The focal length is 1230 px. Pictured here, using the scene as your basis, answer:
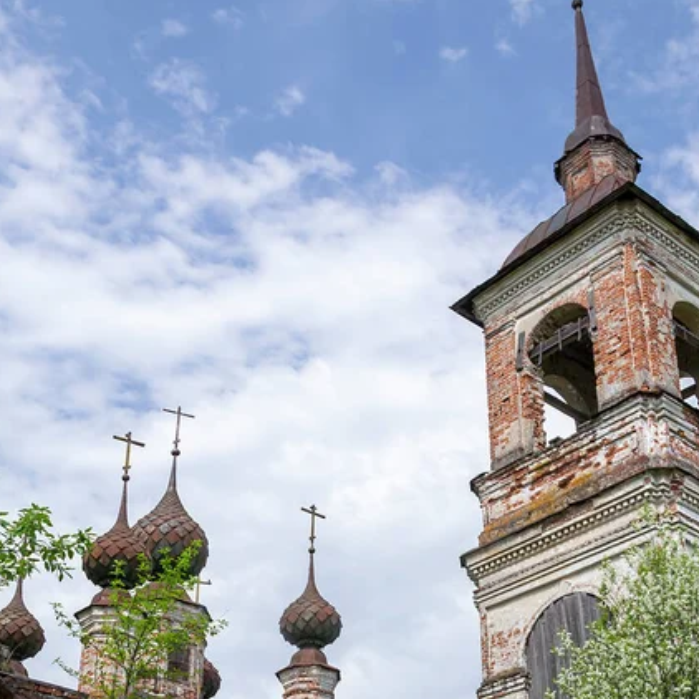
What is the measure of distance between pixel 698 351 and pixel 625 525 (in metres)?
3.99

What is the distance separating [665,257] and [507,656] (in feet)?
17.1

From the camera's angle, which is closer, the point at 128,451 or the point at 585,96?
the point at 585,96

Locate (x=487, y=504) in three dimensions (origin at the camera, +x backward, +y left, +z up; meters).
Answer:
(-14.58, -1.65, -1.84)

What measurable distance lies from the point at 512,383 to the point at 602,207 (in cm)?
241

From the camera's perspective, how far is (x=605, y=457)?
13290mm

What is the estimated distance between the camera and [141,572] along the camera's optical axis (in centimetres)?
1400

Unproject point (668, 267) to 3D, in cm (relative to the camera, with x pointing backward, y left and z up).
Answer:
(-1492, -389, 100)

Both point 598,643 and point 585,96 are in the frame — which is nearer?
point 598,643

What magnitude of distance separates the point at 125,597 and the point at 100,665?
3032 millimetres

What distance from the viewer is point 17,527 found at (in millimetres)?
6365

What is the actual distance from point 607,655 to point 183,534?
16.2 meters

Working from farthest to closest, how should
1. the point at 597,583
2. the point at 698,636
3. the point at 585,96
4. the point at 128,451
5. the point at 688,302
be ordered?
1. the point at 128,451
2. the point at 585,96
3. the point at 688,302
4. the point at 597,583
5. the point at 698,636

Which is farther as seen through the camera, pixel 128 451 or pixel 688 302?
pixel 128 451

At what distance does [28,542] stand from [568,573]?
25.8 feet

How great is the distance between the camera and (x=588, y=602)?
1270 cm

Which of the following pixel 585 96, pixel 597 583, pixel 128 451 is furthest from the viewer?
pixel 128 451

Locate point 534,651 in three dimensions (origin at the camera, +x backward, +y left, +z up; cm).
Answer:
(-1311, -199, -325)

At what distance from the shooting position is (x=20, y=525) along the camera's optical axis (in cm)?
636

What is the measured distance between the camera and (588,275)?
14953 mm

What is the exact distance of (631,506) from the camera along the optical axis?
12.6 m

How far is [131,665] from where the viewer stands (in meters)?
13.1

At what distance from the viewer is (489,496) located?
1459 centimetres
